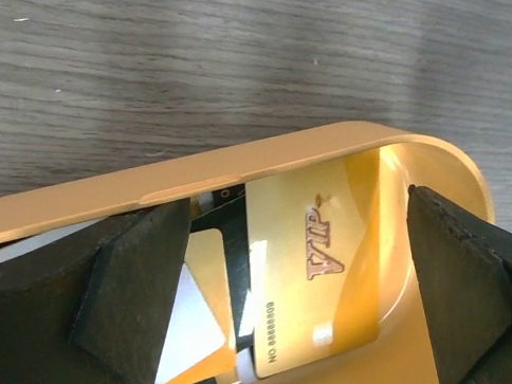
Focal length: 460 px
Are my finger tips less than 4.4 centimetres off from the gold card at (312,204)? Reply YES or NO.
YES.

